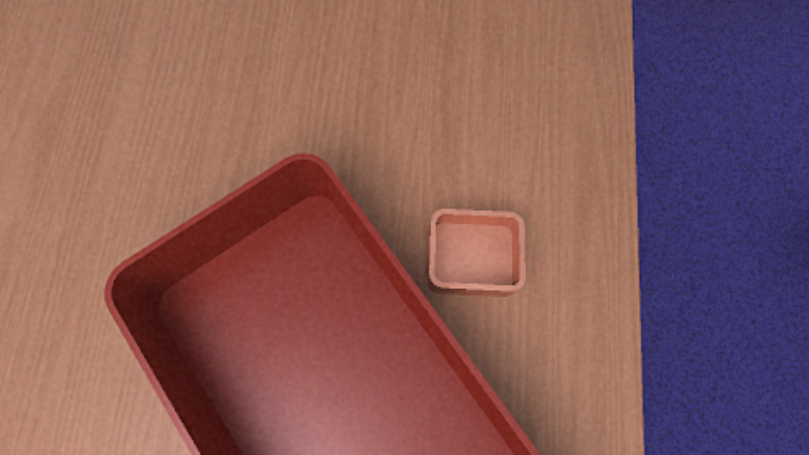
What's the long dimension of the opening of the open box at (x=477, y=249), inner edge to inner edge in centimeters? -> 7.3
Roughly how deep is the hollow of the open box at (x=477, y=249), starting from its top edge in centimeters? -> 2.9
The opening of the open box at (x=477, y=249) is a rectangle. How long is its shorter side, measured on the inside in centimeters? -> 6.1
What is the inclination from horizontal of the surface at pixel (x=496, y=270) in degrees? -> 0
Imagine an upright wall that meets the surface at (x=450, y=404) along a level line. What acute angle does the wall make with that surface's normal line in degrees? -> 0
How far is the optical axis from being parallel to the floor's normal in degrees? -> 16
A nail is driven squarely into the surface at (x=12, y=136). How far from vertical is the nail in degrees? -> 0
